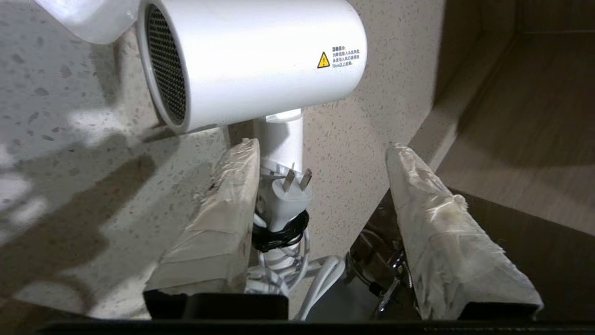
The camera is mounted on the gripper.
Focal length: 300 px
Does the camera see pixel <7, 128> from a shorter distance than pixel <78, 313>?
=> Yes
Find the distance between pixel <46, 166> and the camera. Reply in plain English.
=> Roughly 147mm from the viewpoint.
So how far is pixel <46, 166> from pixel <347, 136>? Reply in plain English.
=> Close to 225mm.
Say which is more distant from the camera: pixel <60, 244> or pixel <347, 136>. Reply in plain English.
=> Pixel <347, 136>.
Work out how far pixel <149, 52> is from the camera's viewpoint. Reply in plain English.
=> It's 158mm away.
